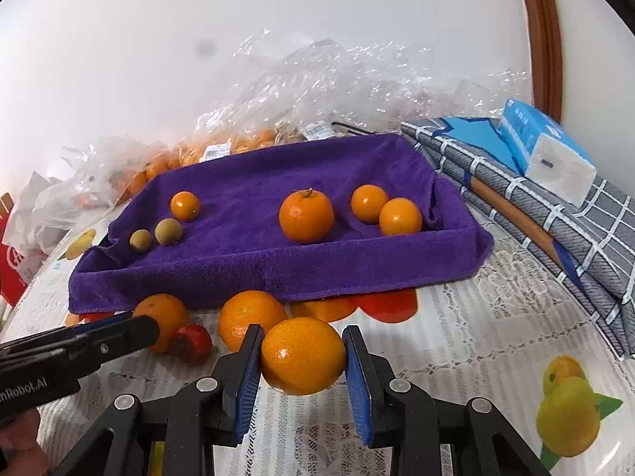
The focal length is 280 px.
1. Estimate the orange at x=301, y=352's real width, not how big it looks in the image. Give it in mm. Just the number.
32
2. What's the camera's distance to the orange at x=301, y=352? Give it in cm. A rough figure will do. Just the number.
9
